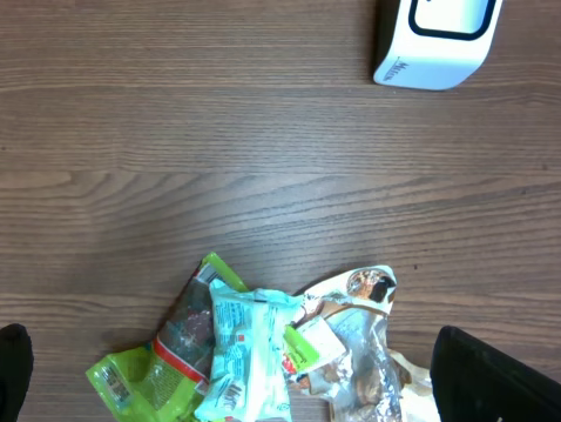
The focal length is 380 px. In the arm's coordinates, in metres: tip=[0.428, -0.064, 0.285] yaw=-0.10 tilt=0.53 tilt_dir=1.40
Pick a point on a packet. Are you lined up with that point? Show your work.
Packet: at (148, 380)
Going straight down, the gripper lands at: (213, 267)
Gap right in the picture ≈ -0.057 m
Gap up in the picture ≈ -0.097 m
Picture right, in the arm's axes = (cos(yaw), sin(yaw)) = (cos(-0.10), sin(-0.10)) = (0.995, -0.100)
Picture up, in the arm's axes = (-sin(yaw), cos(yaw)) = (0.100, 0.995)
Move = gap right × picture right + gap up × picture up = -0.057 × (0.995, -0.100) + (-0.097) × (0.100, 0.995) = (-0.066, -0.091) m
Target = tip + move = (0.428, -0.064) + (-0.066, -0.091) = (0.362, -0.155) m
Distance to move = √((-0.066)² + (-0.091)²) = 0.112 m
Lined up (within 0.02 m)? 0.112 ≥ 0.02, so no
